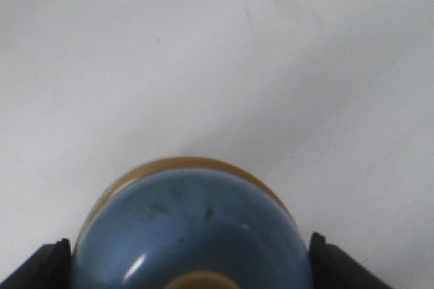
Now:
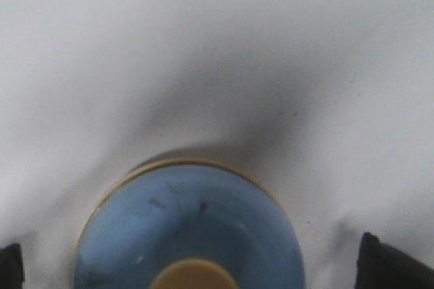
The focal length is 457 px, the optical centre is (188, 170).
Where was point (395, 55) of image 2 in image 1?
[361, 125]
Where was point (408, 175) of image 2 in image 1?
[370, 200]
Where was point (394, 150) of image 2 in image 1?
[361, 184]
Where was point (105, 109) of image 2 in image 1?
[180, 151]
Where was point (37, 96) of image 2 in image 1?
[140, 142]
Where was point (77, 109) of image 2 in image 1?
[164, 151]
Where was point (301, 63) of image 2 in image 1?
[302, 128]
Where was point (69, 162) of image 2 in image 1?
hidden
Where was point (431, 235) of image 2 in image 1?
[385, 239]
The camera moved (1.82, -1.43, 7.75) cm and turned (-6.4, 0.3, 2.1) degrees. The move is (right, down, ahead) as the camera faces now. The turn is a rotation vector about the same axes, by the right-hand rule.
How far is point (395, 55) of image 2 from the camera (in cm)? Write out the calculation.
Same point in image 1: (361, 125)
Lens distortion: small
Without the rotation = (361, 125) rotated by (6.4, -0.3, -2.1) degrees = (359, 66)
Shift in x = 359 − 395 = -36 px
Pixels from centre = 359 − 188 = 171 px
Depth = (focal length × move right − pixels from centre × move ahead) ÷ shift = (457 × 1.82 − 171 × 7.75) ÷ (-36) = (831.74 − 1325.25) ÷ (-36) = -493.51 ÷ (-36) = 13.7 cm
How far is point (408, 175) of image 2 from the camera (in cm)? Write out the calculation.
Same point in image 1: (370, 200)
Lens distortion: small
Without the rotation = (370, 200) rotated by (6.4, -0.3, -2.1) degrees = (367, 142)
Shift in x = 367 − 408 = -41 px
Pixels from centre = 367 − 188 = 179 px
Depth = (focal length × move right − pixels from centre × move ahead) ÷ shift = (457 × 1.82 − 179 × 7.75) ÷ (-41) = (831.74 − 1387.25) ÷ (-41) = -555.51 ÷ (-41) = 13.5 cm
